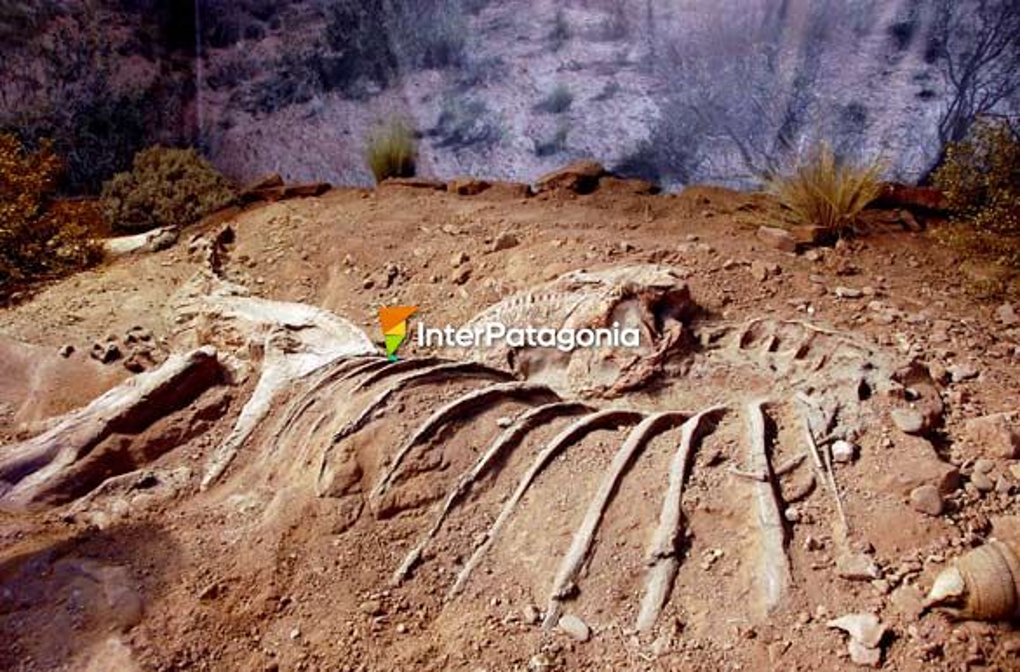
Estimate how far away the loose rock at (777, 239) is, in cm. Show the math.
Opposite edges: (757, 231), (797, 245)
Actual span ≈ 21.9 cm
Span in pixels = √((797 − 757)² + (245 − 231)²) = 42 px
Focal length ≈ 800 px
Distance = focal length × actual span ÷ span in pixels = 800 × 21.9 ÷ 42 = 417.1 cm
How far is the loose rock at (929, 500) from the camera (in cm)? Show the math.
Opposite edges: (908, 500), (944, 500)
Actual span ≈ 10.5 cm
Span in pixels = 944 − 908 = 36 px
Distance = focal length × actual span ÷ span in pixels = 800 × 10.5 ÷ 36 = 233.3 cm
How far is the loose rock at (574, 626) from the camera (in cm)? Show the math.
Opposite edges: (559, 618), (589, 638)
Actual span ≈ 9.4 cm
Span in pixels = √((589 − 559)² + (638 − 618)²) = 36 px
Distance = focal length × actual span ÷ span in pixels = 800 × 9.4 ÷ 36 = 208.9 cm
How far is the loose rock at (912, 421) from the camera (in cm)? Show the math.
Opposite edges: (891, 417), (929, 421)
Actual span ≈ 12.6 cm
Span in pixels = √((929 − 891)² + (421 − 417)²) = 38 px
Distance = focal length × actual span ÷ span in pixels = 800 × 12.6 ÷ 38 = 265.3 cm
